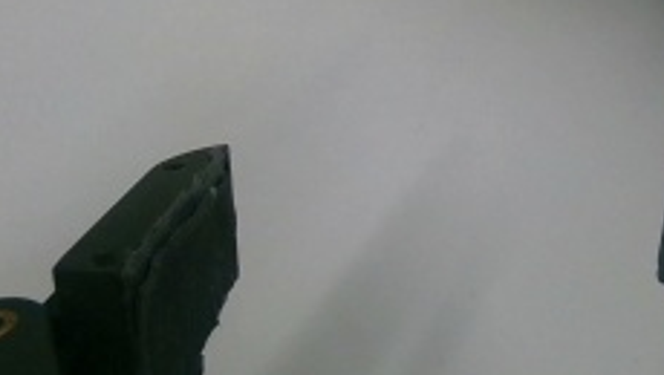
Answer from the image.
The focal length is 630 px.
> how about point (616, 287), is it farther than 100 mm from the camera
Yes.
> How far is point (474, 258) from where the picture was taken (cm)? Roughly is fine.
The depth of point (474, 258) is 21 cm.
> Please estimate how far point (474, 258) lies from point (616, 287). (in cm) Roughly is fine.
A straight line from point (474, 258) to point (616, 287) would be 5 cm long.
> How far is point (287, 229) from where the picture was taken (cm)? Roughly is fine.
Measured from the camera, point (287, 229) is 21 cm away.
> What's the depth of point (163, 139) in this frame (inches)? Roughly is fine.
In camera coordinates, point (163, 139) has a depth of 9 in.
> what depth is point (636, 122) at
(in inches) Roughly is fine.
In camera coordinates, point (636, 122) has a depth of 10 in.
